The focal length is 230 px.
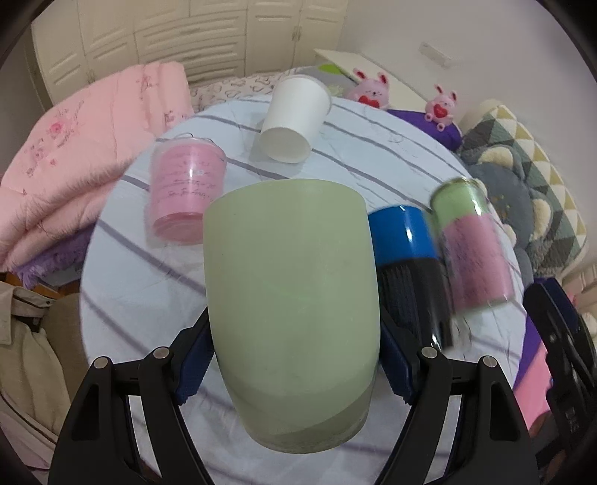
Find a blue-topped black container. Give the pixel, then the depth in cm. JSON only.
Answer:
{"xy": [407, 260], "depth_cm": 13.3}

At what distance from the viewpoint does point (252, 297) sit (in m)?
0.073

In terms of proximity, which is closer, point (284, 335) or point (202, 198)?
point (284, 335)

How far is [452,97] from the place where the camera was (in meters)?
0.527

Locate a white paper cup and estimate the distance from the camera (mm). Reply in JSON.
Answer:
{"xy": [295, 119], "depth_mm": 191}

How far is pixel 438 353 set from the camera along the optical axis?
0.066 m

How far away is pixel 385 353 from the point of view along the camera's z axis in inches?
3.34

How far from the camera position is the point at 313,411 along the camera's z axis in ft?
0.222

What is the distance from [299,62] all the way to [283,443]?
209.3 cm

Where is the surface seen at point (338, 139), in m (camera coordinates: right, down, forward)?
(0.057, -0.131, 0.261)

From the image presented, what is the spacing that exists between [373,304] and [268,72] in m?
1.969

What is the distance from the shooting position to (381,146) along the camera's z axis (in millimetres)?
269

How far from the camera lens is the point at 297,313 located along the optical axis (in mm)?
71

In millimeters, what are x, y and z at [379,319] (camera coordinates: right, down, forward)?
(37, 31, 90)

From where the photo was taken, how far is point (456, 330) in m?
0.171

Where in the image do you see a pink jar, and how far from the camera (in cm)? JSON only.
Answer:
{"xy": [187, 193], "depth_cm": 14.3}

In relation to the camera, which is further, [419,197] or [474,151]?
[474,151]

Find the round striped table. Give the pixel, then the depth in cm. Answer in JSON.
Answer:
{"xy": [373, 156], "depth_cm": 25.7}

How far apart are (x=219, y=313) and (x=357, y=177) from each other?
20.8cm

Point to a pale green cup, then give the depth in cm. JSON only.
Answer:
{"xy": [295, 306], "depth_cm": 7.1}

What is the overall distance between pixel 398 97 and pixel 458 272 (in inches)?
44.18

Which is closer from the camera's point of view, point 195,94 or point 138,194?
point 138,194
